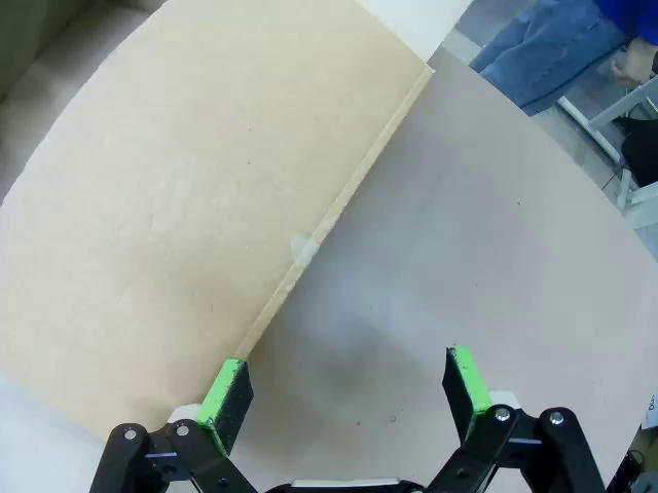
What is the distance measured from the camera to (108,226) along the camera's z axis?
0.416ft

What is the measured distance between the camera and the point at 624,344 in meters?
0.292

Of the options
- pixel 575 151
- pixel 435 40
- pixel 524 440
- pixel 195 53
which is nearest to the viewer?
pixel 524 440

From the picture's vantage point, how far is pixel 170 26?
5.11 inches

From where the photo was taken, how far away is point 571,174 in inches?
12.32

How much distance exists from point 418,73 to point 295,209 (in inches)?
4.03

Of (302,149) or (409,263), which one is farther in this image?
(409,263)

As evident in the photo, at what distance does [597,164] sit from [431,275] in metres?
1.537

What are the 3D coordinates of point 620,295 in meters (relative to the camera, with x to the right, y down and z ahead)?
(0.300, 0.041, 0.300)

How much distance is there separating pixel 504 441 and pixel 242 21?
187 mm

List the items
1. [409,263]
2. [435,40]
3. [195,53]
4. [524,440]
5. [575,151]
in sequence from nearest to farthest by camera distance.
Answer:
[524,440] < [195,53] < [435,40] < [409,263] < [575,151]

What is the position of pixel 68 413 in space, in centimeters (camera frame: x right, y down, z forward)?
(-11.1, 6.7, 12.1)

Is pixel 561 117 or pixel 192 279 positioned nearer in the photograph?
pixel 192 279

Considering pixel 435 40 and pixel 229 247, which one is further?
pixel 435 40

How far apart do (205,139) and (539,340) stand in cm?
29.3

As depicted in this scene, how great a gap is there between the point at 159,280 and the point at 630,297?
0.423 metres

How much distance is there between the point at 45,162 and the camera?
4.51 inches

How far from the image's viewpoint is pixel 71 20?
0.862 ft

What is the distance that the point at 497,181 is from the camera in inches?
11.66

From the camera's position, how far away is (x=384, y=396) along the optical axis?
25.5cm

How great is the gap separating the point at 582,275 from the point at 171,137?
348 mm

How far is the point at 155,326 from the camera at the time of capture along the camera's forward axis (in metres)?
0.135

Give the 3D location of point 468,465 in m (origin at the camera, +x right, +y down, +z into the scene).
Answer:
(0.033, 0.050, 0.075)
